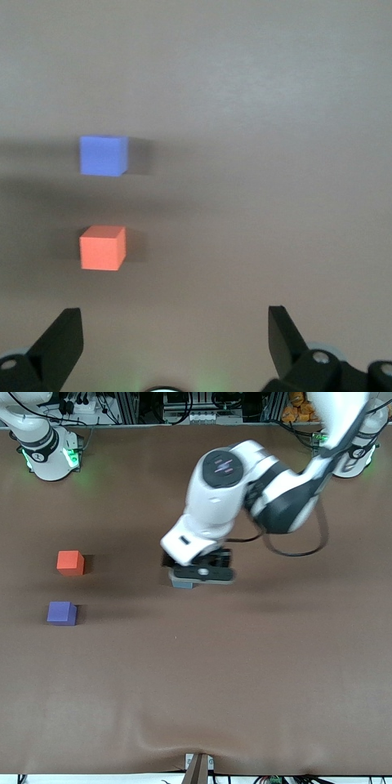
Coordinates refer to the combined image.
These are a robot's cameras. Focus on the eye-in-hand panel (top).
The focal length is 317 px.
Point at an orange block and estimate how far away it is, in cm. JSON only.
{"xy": [102, 247], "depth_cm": 53.4}
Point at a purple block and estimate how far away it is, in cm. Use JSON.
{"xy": [104, 155], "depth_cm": 49.0}
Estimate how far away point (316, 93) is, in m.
0.512
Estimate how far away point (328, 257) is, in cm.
58.9
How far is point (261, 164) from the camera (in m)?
0.548
